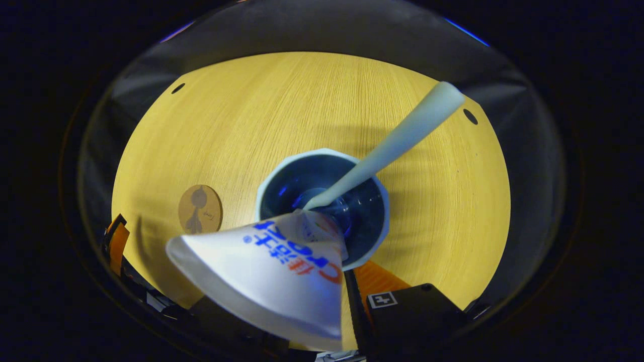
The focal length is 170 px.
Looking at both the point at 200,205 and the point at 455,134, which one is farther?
the point at 455,134

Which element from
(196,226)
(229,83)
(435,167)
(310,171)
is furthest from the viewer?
(229,83)

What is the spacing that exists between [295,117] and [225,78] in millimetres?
257

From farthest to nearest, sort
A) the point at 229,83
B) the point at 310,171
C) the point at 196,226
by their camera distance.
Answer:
the point at 229,83 → the point at 196,226 → the point at 310,171

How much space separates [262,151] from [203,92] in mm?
273

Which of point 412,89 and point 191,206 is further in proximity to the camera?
point 412,89

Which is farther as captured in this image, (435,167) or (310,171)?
(435,167)

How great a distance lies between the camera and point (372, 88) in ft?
0.791

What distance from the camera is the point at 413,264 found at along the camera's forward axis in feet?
0.548

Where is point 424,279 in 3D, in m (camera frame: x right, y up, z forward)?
(0.147, -0.153, 0.159)

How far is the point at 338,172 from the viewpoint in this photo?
0.372 feet

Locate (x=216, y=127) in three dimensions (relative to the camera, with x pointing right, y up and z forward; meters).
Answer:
(-0.171, 0.105, 0.207)

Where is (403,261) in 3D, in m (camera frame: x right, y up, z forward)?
(0.105, -0.111, 0.169)

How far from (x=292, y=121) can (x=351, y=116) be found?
8.8cm

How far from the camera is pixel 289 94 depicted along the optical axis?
0.229 m

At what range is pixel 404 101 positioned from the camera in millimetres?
236

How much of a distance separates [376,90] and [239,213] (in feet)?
1.044

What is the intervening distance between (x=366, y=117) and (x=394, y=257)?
0.225 metres

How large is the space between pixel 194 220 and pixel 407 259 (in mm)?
290

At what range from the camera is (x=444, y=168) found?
0.202 metres

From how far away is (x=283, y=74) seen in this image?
246mm

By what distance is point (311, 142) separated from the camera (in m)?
0.206

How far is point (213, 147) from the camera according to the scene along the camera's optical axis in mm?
198
